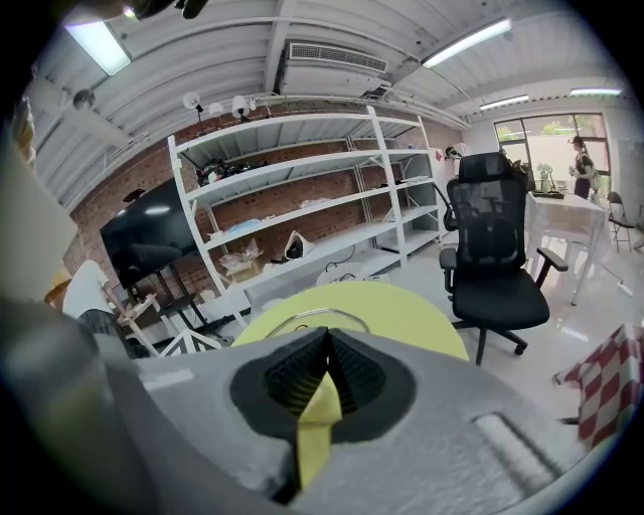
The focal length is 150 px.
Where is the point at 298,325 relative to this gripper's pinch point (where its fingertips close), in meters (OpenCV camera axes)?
(-0.072, 0.161, 0.315)

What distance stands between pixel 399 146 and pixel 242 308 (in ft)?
11.777

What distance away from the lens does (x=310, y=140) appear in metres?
1.705

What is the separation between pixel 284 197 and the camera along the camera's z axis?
181.5 cm

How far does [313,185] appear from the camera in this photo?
1.923 meters

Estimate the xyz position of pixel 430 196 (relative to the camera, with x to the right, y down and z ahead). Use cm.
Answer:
(173.4, -92.9, 214.5)

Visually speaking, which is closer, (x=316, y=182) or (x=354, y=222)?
(x=316, y=182)

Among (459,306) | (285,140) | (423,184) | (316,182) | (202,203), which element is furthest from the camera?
(423,184)

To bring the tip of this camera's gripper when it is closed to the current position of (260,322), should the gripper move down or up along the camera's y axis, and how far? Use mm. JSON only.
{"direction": "down", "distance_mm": 189}

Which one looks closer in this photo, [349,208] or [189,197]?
[189,197]

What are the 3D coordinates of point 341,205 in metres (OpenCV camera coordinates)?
(0.237, -0.676, 2.120)

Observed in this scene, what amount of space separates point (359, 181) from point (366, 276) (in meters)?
1.351

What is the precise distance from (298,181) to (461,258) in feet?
6.143

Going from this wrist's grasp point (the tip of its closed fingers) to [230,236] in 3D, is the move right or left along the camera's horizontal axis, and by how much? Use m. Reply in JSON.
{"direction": "left", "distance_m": 0.741}

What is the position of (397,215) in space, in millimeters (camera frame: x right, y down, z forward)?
(871, -444, 1697)

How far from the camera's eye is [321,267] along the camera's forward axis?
2.154 m

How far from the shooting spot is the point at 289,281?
6.613 ft

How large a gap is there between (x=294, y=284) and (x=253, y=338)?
1537 mm

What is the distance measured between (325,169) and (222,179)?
1.233m

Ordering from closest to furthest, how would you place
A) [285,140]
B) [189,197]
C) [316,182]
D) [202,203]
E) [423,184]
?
[189,197] < [202,203] < [285,140] < [316,182] < [423,184]

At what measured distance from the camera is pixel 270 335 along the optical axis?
398 mm

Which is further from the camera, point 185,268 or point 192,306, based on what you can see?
point 185,268

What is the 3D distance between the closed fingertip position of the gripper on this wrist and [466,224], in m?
1.124

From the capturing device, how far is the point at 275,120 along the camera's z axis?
3.329 ft

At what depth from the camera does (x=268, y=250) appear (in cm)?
185.1

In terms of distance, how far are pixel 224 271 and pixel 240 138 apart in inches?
57.37

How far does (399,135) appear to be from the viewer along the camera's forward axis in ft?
6.831
